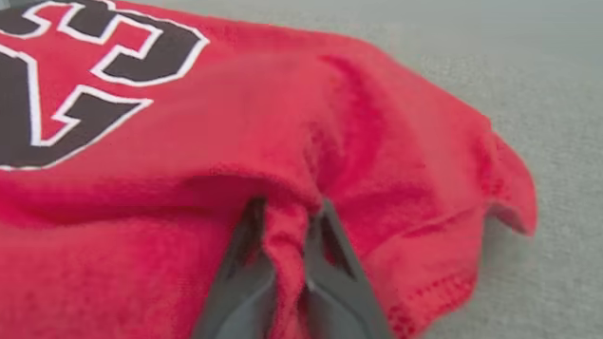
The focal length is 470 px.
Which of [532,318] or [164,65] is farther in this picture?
[164,65]

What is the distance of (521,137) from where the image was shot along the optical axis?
8.46 inches

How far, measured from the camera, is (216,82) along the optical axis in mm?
145

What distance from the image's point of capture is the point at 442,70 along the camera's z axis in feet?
0.85

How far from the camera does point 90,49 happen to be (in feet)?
0.56

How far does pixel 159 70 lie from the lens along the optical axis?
167 millimetres

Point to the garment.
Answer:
[71,191]

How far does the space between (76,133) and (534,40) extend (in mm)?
609

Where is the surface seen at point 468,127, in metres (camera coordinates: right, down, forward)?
(0.062, -0.016, 0.174)

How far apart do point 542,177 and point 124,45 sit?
0.574 feet

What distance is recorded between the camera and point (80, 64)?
6.53 inches

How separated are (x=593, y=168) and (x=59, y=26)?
22.6 cm

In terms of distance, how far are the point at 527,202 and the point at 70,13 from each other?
18.6 centimetres

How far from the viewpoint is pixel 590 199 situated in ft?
0.61

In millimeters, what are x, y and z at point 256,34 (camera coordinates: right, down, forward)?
(-18, -54, 188)

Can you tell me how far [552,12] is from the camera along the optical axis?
1.896 ft
